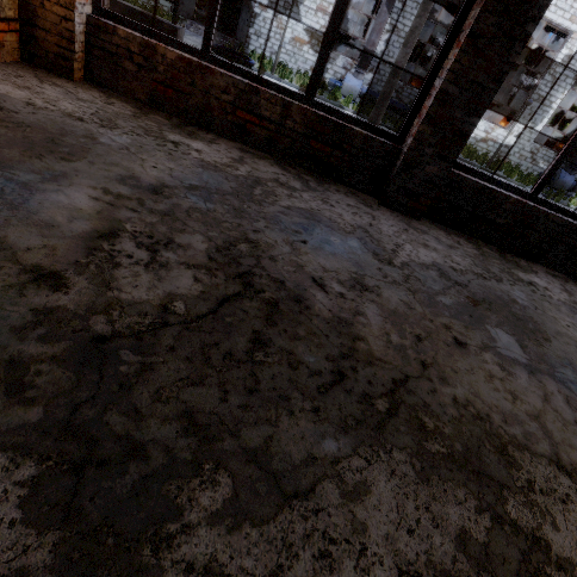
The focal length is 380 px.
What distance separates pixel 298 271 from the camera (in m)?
2.98

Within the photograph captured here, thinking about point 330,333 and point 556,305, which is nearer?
point 330,333

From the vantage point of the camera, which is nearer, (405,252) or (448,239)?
(405,252)

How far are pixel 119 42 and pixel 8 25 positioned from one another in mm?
1069

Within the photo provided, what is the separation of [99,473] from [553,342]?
3857 millimetres

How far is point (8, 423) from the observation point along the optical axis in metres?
1.46

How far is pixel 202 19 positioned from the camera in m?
22.7

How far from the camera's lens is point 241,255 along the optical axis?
2.88 meters

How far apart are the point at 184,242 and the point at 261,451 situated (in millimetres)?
1617

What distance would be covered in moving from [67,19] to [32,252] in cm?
349

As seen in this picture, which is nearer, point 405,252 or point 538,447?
point 538,447

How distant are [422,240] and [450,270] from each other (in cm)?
58

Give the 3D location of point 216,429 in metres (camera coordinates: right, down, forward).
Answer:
(-0.32, 0.63, 1.71)

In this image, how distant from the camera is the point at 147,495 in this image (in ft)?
4.65

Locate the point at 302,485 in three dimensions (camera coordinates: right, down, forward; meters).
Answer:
(0.06, 0.85, 1.63)

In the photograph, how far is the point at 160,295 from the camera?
2258 mm

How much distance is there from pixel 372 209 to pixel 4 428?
13.6 ft

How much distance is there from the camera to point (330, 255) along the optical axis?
11.0 feet

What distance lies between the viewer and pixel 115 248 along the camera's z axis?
8.04 feet

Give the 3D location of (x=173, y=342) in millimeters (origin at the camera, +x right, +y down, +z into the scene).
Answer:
(-595, 283, 2012)

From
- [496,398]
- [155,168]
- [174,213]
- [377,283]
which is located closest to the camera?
[496,398]

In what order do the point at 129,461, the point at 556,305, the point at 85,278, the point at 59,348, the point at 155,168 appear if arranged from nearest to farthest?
the point at 129,461 < the point at 59,348 < the point at 85,278 < the point at 155,168 < the point at 556,305

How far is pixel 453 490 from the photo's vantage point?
1864 mm
